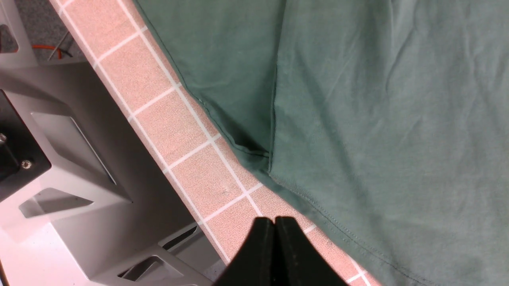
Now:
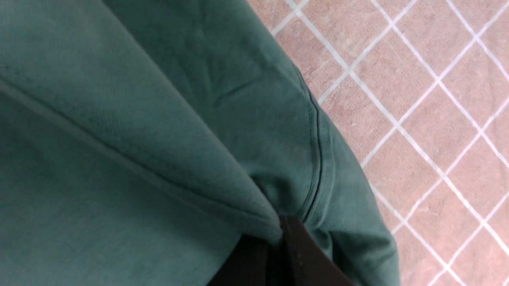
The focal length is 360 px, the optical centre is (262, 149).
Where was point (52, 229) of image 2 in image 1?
out of view
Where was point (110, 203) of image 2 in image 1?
out of view
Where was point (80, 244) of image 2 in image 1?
out of view
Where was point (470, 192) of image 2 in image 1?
out of view
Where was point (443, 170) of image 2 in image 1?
out of view
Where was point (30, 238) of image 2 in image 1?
out of view
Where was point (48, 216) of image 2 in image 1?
out of view
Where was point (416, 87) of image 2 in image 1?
out of view
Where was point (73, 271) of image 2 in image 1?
out of view
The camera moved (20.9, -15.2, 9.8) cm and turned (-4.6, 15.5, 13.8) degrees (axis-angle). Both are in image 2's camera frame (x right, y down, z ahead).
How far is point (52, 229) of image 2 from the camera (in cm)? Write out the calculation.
In image 1: out of view, so can't triangulate
Depth by eye ≈ 15.9 cm
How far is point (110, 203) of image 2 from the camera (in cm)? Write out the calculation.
In image 1: out of view, so can't triangulate
Depth by eye ≈ 16.4 cm
